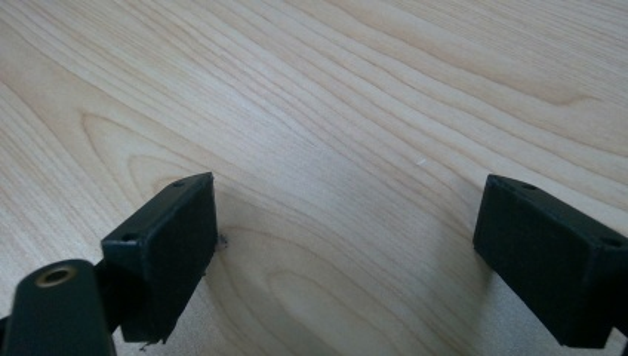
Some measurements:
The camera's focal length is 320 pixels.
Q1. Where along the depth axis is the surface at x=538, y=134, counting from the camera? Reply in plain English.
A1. The surface at x=538, y=134 has a depth from the camera of 120 mm.

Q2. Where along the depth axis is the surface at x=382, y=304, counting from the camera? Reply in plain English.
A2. The surface at x=382, y=304 has a depth from the camera of 93 mm.

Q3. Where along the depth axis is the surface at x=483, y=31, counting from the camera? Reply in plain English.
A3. The surface at x=483, y=31 has a depth from the camera of 146 mm.

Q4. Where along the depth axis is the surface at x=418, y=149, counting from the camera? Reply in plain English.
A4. The surface at x=418, y=149 has a depth from the camera of 117 mm.

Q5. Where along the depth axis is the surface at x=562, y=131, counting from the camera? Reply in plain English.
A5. The surface at x=562, y=131 has a depth from the camera of 121 mm.

